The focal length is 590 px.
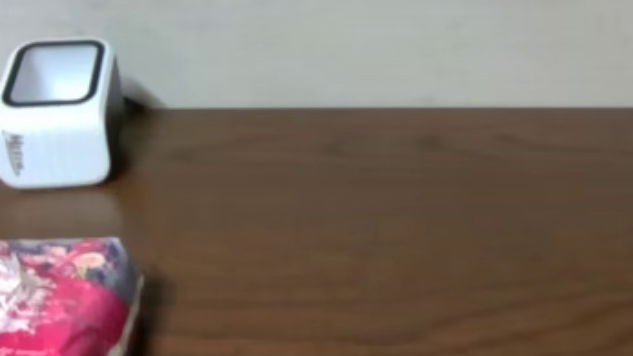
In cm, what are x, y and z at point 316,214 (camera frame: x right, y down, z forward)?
(0.1, 2.8, 44.3)

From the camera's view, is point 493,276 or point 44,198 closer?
point 493,276

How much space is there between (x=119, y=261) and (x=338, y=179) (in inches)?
8.45

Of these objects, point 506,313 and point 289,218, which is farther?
point 289,218

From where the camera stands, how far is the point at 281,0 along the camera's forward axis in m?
0.567

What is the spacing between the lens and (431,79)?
599mm

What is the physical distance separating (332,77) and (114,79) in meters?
0.209

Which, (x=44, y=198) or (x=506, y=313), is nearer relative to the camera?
(x=506, y=313)

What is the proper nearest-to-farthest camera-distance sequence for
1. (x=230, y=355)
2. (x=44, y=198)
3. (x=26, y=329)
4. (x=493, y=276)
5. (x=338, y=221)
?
(x=26, y=329) → (x=230, y=355) → (x=493, y=276) → (x=338, y=221) → (x=44, y=198)

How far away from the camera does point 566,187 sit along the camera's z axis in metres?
0.470

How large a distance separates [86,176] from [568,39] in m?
0.462

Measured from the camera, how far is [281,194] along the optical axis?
469 millimetres

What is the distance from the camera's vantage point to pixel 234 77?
1.987 ft

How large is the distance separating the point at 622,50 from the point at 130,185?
1.592 ft

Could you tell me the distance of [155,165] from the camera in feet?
1.694

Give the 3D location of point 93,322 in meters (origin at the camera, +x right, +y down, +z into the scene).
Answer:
(-0.104, 0.067, 0.279)

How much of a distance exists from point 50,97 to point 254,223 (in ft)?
0.652

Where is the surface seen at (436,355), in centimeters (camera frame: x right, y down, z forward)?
(6.6, 9.7, 31.7)

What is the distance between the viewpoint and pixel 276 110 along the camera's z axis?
61.6 centimetres

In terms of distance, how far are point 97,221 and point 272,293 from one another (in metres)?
0.157

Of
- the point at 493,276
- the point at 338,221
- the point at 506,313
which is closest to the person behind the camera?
the point at 506,313

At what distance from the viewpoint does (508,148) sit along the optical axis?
53.1 centimetres

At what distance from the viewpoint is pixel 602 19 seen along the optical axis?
22.30 inches
